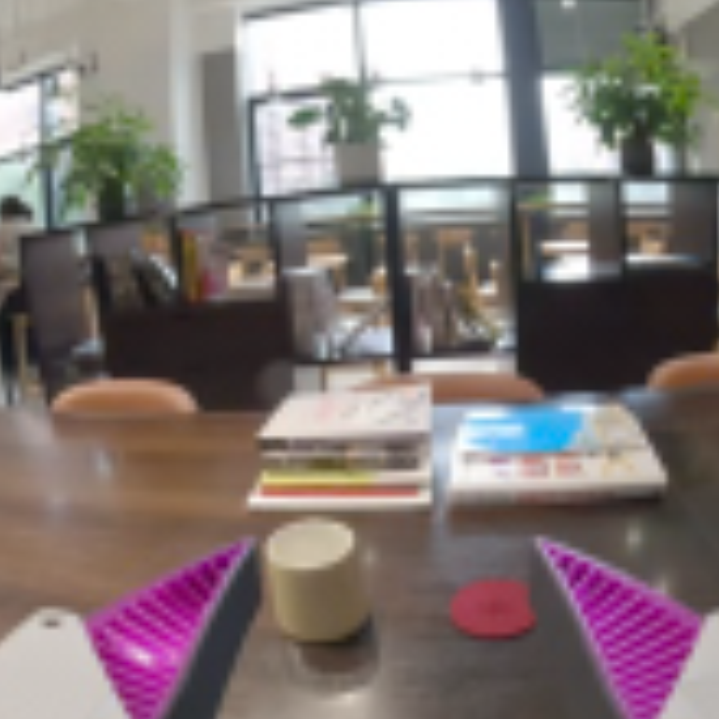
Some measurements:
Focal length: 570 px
Pixel (x=186, y=62) has a depth from the camera of 5.4 metres.
The distance between the camera and pixel (x=428, y=317) comes out to 1.9 metres.
Between pixel (x=343, y=539) and pixel (x=153, y=500), the one that comes first in depth is pixel (x=343, y=539).
